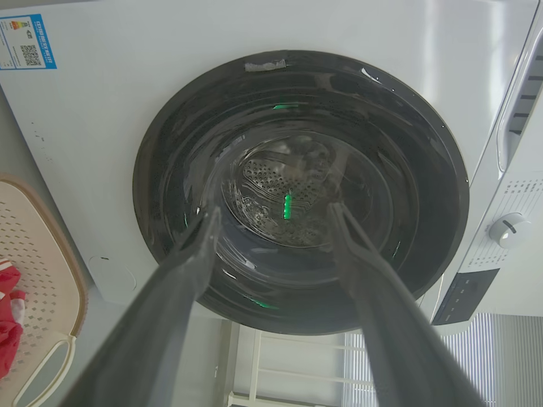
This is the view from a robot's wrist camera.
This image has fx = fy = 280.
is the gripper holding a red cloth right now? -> no, there's no red cloth between its fingers.
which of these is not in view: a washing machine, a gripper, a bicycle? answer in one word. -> bicycle
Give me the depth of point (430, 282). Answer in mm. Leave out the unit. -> 455
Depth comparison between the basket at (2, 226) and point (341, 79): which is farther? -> basket at (2, 226)
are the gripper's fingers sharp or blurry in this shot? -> they look blurry and out of focus.
